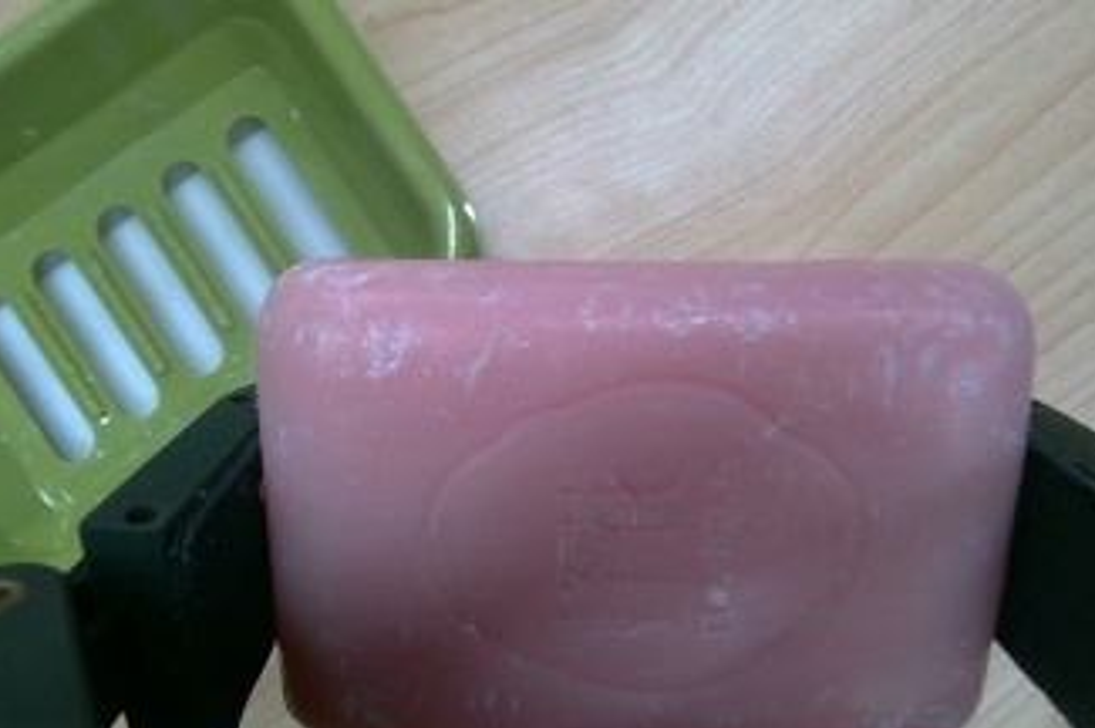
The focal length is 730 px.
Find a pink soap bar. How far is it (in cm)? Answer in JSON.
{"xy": [645, 476], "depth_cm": 6.8}
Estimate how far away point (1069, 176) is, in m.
0.169
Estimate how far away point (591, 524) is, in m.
0.070
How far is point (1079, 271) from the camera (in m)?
0.170
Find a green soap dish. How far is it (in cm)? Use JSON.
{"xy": [173, 143], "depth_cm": 15.9}
